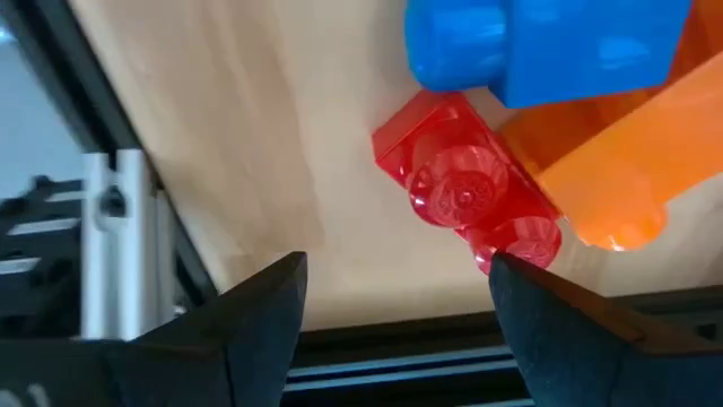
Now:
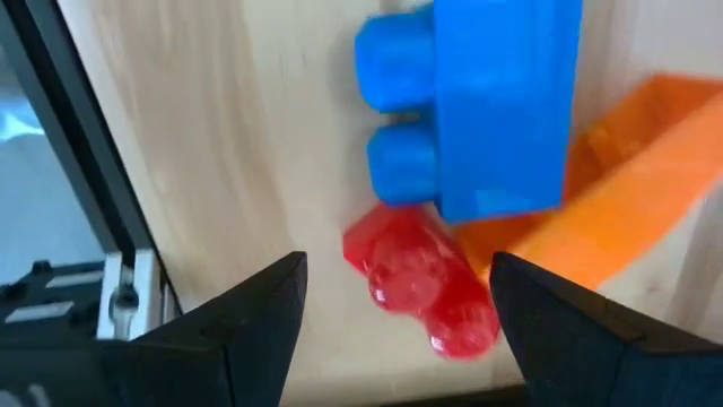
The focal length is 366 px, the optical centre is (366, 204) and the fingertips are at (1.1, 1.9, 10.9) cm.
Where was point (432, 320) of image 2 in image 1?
[478, 236]
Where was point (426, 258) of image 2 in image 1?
[478, 159]
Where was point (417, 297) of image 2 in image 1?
[465, 208]
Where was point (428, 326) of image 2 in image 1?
[473, 242]
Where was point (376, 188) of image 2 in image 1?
[416, 70]
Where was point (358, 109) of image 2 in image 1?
out of view
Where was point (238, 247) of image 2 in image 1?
[241, 148]
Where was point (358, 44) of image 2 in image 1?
out of view
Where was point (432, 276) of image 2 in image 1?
[487, 179]
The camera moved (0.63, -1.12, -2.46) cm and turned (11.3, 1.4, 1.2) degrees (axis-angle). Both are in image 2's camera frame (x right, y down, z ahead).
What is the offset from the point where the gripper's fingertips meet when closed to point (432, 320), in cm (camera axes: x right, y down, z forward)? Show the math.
Same point in image 1: (478, 236)
Lens distortion: small
With the camera's turn undone = (478, 236) rotated by (-11.3, -1.4, -1.2) degrees = (474, 308)
Parallax in x = 474 - 432 = 42 px
Pixels from centre = 474 - 366 = 108 px
Depth = (focal length * move right - pixels from centre * move ahead) / parallax = (366 * 0.63 - 108 * (-2.46)) / 42 = (230.58 - (-265.68)) / 42 = 496.26 / 42 = 11.8 cm
Right of the camera = (x - centre x) * depth / focal length = (432 - 366) * 11.8 / 366 = 2.1 cm
Down from the camera = (y - centre y) * depth / focal length = (320 - 204) * 11.8 / 366 = 3.7 cm
Offset = (right, down, depth) - fingertips = (2.1, 3.7, 11.8) - (1.1, 1.9, 10.9) = (1.0, 1.8, 0.9) cm
Between the fingers? no
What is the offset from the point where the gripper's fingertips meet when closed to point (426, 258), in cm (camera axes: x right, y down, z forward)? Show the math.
Same point in image 1: (478, 159)
Lens distortion: small
With the camera's turn undone = (478, 159) rotated by (-11.3, -1.4, -1.2) degrees = (468, 229)
Parallax in x = 468 - 426 = 42 px
Pixels from centre = 468 - 366 = 102 px
Depth = (focal length * move right - pixels from centre * move ahead) / parallax = (366 * 0.63 - 102 * (-2.46)) / 42 = (230.58 - (-250.92)) / 42 = 481.5 / 42 = 11.5 cm
Right of the camera = (x - centre x) * depth / focal length = (426 - 366) * 11.5 / 366 = 1.9 cm
Down from the camera = (y - centre y) * depth / focal length = (258 - 204) * 11.5 / 366 = 1.7 cm
Offset = (right, down, depth) - fingertips = (1.9, 1.7, 11.5) - (1.1, 1.9, 10.9) = (0.8, -0.2, 0.6) cm
Between the fingers? maybe
